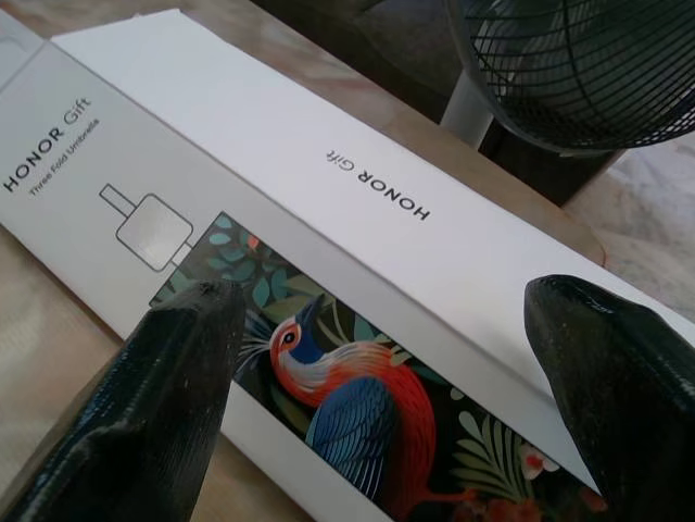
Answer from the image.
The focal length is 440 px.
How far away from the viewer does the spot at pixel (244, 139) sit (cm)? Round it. 14
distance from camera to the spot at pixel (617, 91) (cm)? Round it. 29
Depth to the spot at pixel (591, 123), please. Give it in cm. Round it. 31
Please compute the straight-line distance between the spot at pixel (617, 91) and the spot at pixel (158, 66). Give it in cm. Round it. 29
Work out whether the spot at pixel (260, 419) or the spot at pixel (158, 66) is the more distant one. spot at pixel (158, 66)
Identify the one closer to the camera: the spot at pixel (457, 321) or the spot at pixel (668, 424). spot at pixel (668, 424)
